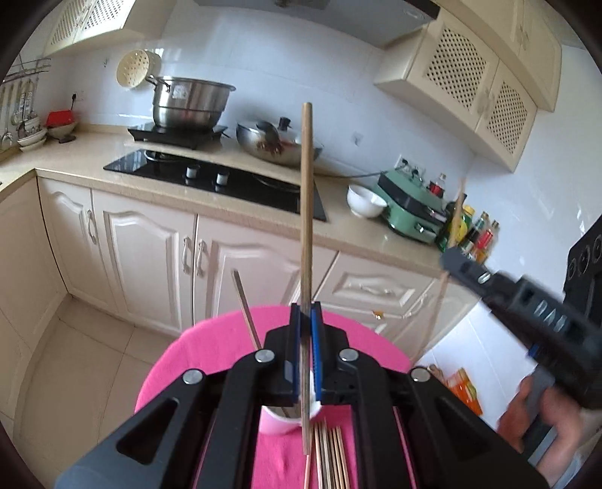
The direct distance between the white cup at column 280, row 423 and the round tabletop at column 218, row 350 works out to 0.185 meters.
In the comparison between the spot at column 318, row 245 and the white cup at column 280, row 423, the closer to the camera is the white cup at column 280, row 423.
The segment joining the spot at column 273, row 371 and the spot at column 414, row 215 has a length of 0.815 meters.
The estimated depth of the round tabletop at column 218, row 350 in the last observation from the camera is 0.350 meters.
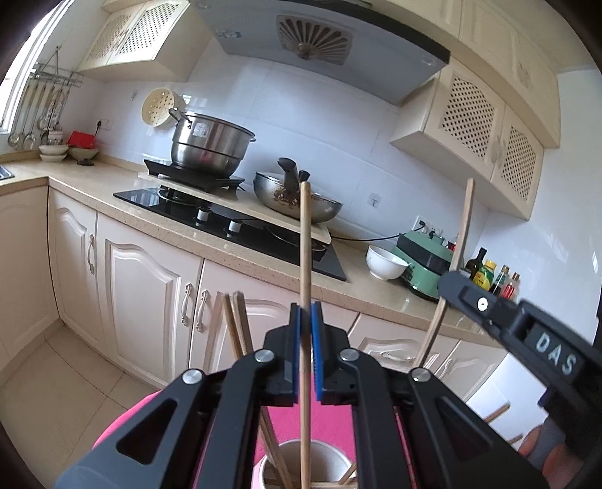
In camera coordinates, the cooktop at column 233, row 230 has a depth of 0.607 meters.
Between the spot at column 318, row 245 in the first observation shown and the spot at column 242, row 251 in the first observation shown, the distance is 0.218 meters.
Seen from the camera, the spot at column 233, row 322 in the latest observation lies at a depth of 0.123 meters.
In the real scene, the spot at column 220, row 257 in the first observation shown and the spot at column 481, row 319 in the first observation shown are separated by 1.160 meters, point to point.
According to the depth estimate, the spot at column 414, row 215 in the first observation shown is 0.757 meters from the camera.
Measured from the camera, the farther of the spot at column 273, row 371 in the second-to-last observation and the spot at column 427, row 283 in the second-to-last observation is the spot at column 427, row 283 in the second-to-last observation.
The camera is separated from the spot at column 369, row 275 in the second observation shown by 0.745 meters.
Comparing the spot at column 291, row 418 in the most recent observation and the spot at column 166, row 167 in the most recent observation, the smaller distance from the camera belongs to the spot at column 291, row 418 in the most recent observation.
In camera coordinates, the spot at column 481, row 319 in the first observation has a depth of 0.838 meters.
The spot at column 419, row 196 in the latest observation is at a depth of 1.037 meters.
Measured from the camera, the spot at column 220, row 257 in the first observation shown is 0.657 meters away.
